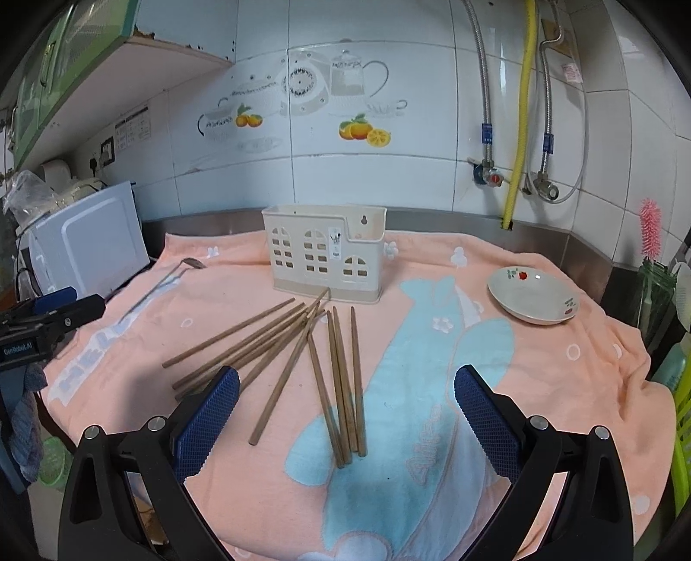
The distance from the camera to the spot at (x=273, y=339) is 34.7 cm.
Relative to the camera, the cream plastic utensil holder at (x=324, y=255) sits at a depth of 39.9 cm.
The straight-line distance between the small white dish at (x=534, y=300) and the cream plastic utensil holder at (x=324, y=255) is 38.4 cm.
From the viewpoint of this photo, the spot at (x=239, y=292) is 46.1 cm away.
The vector from the spot at (x=419, y=381) to the metal spoon at (x=166, y=278) has a length of 53.2 cm.
